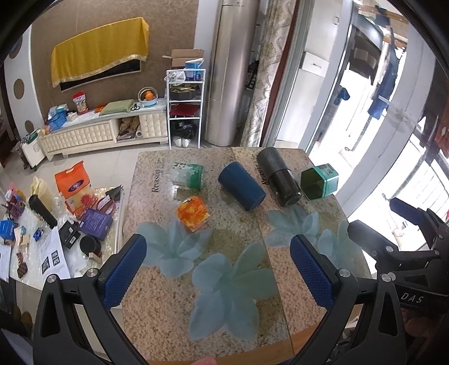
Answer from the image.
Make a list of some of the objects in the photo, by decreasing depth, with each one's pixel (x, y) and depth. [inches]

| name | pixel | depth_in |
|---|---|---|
| white shelf rack | [200, 100] | 59.1 |
| white tv cabinet | [90, 131] | 57.7 |
| cardboard box | [178, 57] | 52.5 |
| purple box | [97, 223] | 24.6 |
| black tumbler | [88, 244] | 21.9 |
| black tumbler | [281, 181] | 18.3 |
| green hexagonal container | [319, 182] | 17.7 |
| blue cylindrical cup | [234, 178] | 17.5 |
| green clear plastic cup | [190, 176] | 17.4 |
| orange crumpled packet | [192, 212] | 14.4 |

